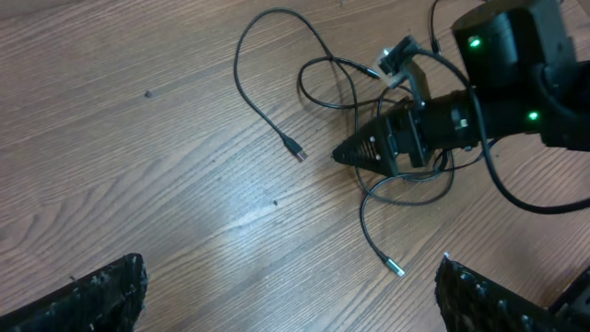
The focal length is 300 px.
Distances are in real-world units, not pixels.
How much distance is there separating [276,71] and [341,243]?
0.273 meters

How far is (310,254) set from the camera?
16.05 inches

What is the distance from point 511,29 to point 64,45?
51.0cm

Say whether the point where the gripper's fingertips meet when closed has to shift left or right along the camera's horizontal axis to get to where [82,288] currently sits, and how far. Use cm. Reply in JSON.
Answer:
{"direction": "left", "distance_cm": 4.8}

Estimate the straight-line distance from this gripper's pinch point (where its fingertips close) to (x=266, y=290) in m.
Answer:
0.317

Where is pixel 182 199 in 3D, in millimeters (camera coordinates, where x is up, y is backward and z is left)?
(-43, -386, 147)

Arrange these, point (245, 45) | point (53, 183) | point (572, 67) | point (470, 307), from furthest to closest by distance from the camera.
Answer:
1. point (245, 45)
2. point (53, 183)
3. point (572, 67)
4. point (470, 307)

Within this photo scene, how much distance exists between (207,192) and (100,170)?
13.3 cm

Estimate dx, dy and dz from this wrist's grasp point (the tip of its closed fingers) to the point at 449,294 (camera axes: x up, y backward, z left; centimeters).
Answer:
(-0.4, 0.7, -4.7)

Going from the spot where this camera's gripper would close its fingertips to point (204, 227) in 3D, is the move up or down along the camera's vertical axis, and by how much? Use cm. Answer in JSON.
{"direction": "down", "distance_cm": 4.5}

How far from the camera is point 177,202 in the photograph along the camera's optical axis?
1.259 ft

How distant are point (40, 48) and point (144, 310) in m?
0.362

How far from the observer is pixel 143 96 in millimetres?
405

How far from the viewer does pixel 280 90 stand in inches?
17.90

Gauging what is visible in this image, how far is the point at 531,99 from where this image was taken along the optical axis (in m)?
0.258

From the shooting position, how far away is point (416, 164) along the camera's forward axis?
0.321m

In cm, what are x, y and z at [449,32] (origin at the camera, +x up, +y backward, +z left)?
(25.4, -56.5, -29.2)

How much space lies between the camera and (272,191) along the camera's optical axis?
0.416m

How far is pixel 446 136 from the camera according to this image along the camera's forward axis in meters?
0.311

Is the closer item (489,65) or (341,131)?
(489,65)

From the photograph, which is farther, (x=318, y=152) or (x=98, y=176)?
(x=318, y=152)

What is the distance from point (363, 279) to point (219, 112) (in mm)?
309

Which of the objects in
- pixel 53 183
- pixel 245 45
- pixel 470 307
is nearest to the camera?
pixel 470 307

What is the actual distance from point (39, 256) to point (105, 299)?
36.3 centimetres

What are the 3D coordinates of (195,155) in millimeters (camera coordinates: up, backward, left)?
(15, -403, 135)

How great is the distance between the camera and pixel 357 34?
51.3 cm
